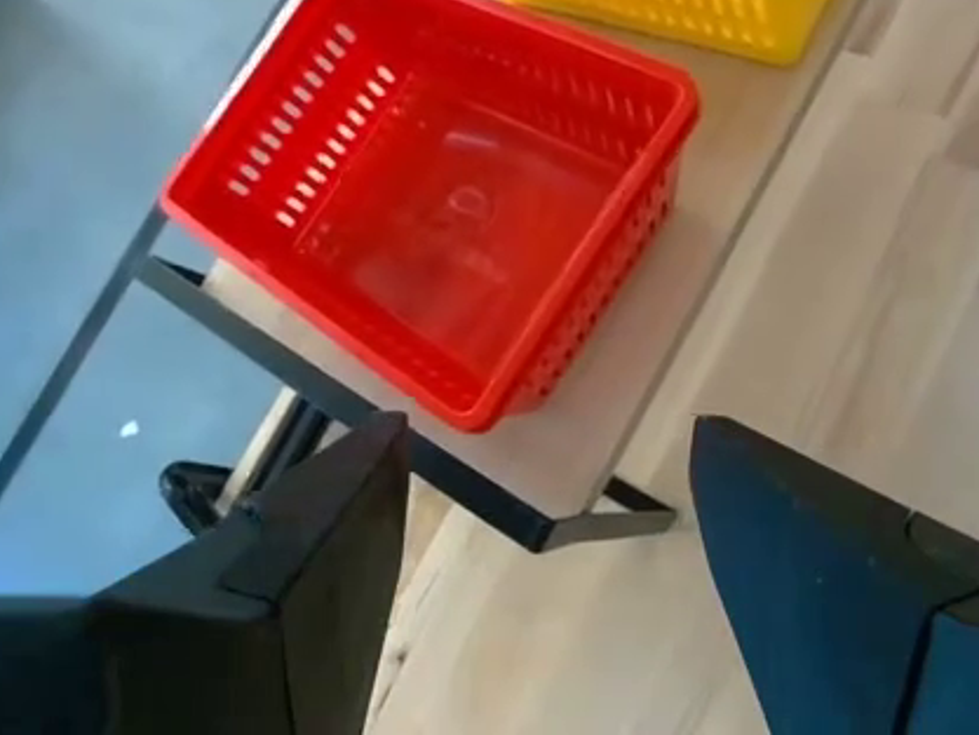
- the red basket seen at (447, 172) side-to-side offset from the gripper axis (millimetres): 30 to the left
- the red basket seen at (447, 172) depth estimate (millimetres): 298
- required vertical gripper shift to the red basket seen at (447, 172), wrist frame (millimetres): 8 up
